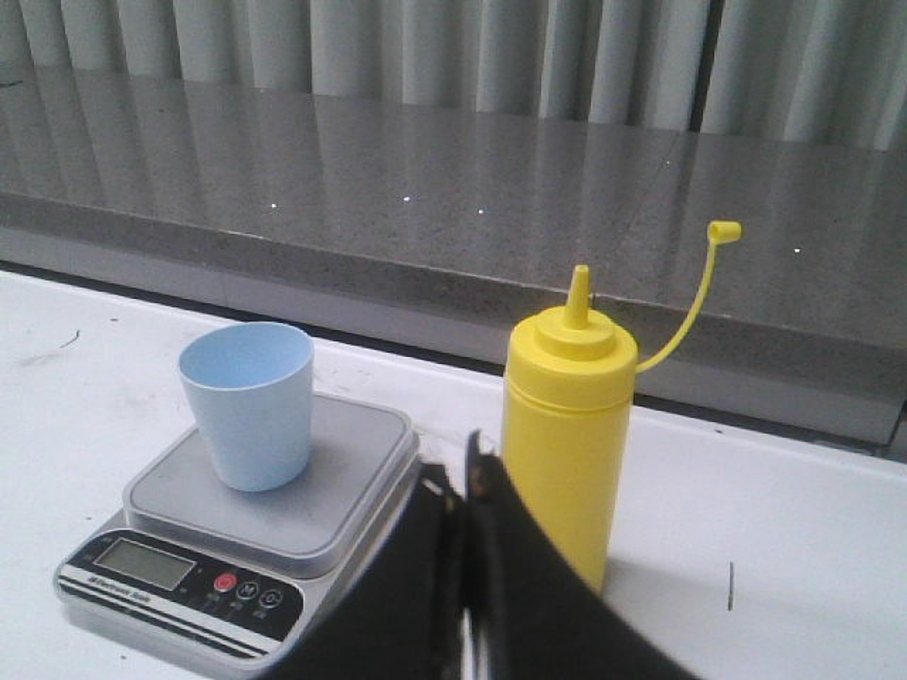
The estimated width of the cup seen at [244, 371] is 6.5 cm.
